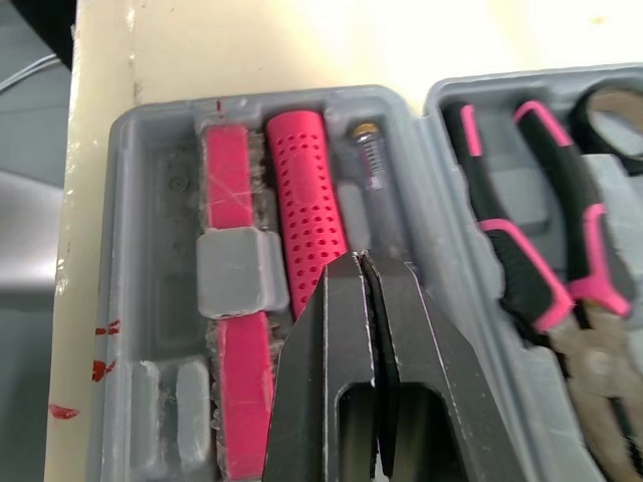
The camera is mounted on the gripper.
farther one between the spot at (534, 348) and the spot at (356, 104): the spot at (356, 104)
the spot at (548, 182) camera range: 15.8cm
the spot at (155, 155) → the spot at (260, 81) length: 6.3cm
